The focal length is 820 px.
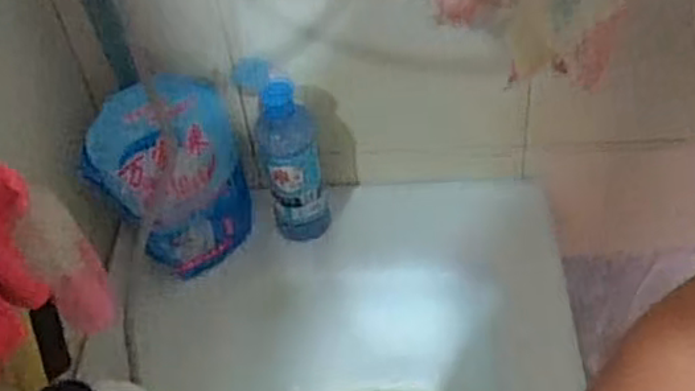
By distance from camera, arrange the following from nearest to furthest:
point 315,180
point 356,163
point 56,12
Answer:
point 56,12, point 315,180, point 356,163

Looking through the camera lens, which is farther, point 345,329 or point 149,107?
point 345,329

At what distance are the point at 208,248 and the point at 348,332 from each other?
0.142m

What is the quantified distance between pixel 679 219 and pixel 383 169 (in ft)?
0.934

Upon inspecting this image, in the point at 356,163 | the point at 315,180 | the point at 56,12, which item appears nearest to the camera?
the point at 56,12

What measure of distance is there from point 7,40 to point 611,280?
64.5 centimetres

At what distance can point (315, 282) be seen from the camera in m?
0.710

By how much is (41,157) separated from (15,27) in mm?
129

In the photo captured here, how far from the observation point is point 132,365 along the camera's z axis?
2.272 ft

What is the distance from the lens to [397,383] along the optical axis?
738 mm

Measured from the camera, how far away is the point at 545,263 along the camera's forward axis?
72.1 cm

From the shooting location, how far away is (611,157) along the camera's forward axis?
745 mm

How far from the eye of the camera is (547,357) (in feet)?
2.417

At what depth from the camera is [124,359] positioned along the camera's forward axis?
0.686m

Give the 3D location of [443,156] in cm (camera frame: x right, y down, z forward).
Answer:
(8.8, -3.6, 75.1)

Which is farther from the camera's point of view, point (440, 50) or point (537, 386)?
point (537, 386)

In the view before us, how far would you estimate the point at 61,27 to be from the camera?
0.639m

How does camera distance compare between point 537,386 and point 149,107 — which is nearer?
point 149,107

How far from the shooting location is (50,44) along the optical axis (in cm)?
65.0

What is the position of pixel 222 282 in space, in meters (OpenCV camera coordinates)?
(-0.104, 0.072, 0.699)

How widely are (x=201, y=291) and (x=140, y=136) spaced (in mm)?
140

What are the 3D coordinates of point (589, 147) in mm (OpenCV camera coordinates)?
(221, -44, 742)

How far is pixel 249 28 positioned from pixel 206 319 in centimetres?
24.4
